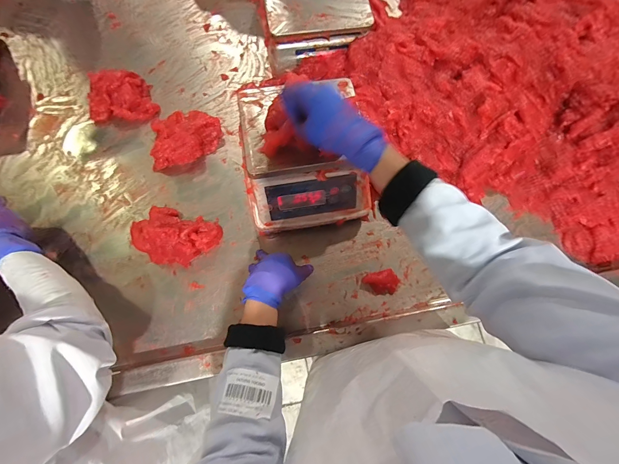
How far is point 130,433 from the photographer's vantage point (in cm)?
46.7

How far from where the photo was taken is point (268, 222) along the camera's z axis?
0.549 metres

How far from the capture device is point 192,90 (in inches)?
27.09

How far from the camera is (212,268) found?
0.573m

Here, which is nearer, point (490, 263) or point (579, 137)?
point (490, 263)

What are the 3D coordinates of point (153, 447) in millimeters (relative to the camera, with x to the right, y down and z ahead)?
(-266, 369, 500)

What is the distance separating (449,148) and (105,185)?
74.1cm

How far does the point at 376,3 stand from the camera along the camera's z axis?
0.729 metres

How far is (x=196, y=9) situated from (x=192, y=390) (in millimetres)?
928

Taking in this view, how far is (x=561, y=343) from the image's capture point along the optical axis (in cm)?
23.0

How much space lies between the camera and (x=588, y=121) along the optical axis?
1.973 ft

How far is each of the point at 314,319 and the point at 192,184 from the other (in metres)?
0.385

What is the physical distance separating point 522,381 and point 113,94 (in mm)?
834

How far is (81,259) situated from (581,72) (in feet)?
3.495

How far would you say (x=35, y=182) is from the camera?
24.55 inches

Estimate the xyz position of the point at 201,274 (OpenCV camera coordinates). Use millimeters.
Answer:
(-210, 83, 568)

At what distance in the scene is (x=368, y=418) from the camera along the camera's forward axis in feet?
0.704

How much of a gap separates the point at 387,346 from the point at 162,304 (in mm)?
438

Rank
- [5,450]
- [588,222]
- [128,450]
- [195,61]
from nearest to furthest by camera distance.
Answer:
[5,450] < [128,450] < [588,222] < [195,61]

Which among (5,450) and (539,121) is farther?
(539,121)

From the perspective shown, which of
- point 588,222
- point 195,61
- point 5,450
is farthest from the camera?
point 195,61

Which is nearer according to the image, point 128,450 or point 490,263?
point 490,263

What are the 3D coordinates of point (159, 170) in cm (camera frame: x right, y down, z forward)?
(-32.3, -13.3, 62.9)
